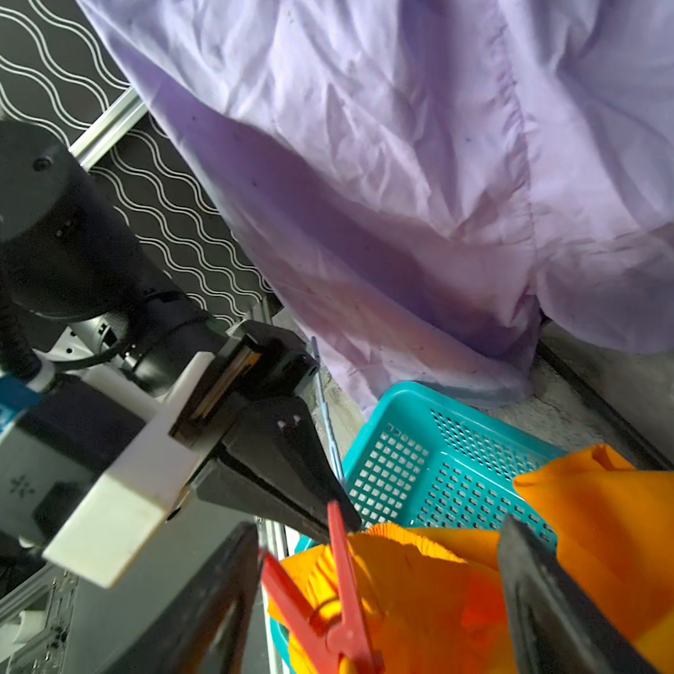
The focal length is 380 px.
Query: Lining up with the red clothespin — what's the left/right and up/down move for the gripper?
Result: 1.3 centimetres left / 3.5 centimetres down
